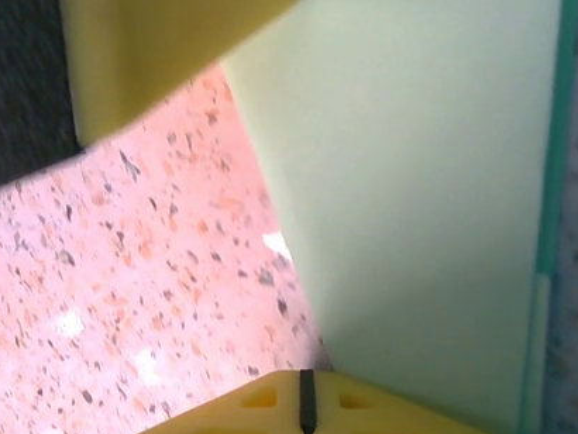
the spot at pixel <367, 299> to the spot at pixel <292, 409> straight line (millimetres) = 19
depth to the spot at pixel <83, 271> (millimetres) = 128
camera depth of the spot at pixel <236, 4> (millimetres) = 62
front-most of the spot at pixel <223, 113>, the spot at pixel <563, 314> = spot at pixel <563, 314>
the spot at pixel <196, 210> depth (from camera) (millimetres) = 102
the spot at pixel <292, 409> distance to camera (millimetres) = 76
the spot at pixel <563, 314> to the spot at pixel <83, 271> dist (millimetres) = 101
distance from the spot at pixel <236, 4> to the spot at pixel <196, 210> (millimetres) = 47
